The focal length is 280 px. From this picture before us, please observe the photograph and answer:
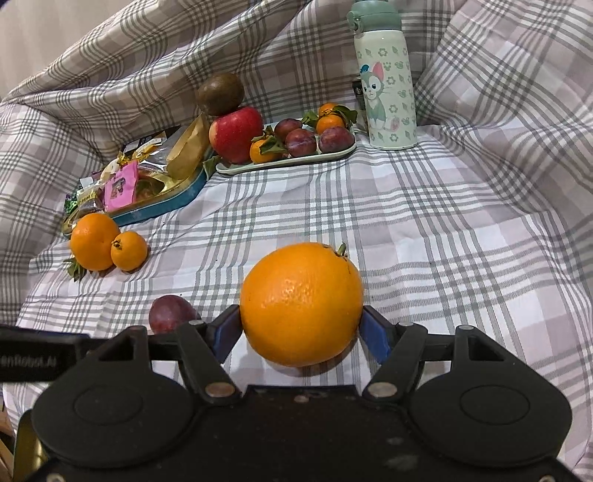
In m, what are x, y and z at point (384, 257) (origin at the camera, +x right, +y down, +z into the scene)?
(0.062, 0.010, 0.206)

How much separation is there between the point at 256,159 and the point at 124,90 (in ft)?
0.873

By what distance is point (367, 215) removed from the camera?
0.245m

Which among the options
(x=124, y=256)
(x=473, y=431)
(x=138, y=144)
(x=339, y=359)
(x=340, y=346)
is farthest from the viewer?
(x=138, y=144)

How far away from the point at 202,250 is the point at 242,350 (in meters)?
0.120

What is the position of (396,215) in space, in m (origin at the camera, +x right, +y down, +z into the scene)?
(0.083, -0.026, 0.237)

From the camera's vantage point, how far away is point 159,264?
25.9cm

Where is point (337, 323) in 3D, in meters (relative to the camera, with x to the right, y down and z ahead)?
(0.015, 0.035, 0.116)

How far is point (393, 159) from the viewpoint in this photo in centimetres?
30.1

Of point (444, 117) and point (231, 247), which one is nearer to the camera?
point (231, 247)

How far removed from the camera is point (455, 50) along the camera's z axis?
236mm

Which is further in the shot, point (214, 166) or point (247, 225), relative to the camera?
point (214, 166)

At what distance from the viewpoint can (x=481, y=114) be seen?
23.4 cm

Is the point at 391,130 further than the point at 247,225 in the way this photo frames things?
Yes

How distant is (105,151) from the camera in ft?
1.481

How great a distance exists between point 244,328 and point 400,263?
0.127 m

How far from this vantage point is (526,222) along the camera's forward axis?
0.182 m

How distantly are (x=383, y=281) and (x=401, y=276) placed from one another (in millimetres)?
14

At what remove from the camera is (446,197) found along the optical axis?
24.1 centimetres

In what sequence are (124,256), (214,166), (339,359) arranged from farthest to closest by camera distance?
(214,166) → (124,256) → (339,359)

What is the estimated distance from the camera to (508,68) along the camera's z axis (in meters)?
0.170

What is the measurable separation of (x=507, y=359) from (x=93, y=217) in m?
0.369

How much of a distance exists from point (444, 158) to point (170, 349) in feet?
1.051
